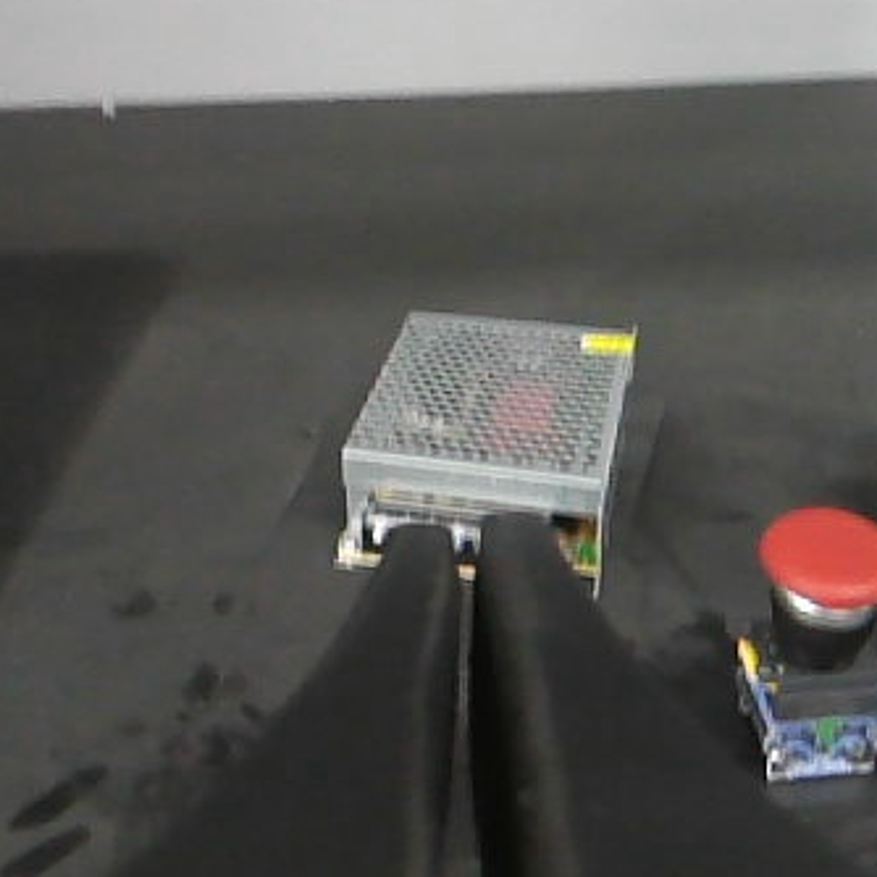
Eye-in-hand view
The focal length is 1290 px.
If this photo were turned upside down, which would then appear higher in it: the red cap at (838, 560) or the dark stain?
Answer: The dark stain.
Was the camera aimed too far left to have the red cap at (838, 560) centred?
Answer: Yes.
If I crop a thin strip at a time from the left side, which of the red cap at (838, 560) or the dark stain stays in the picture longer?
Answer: The red cap.
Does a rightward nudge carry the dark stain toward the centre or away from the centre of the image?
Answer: Toward the centre.
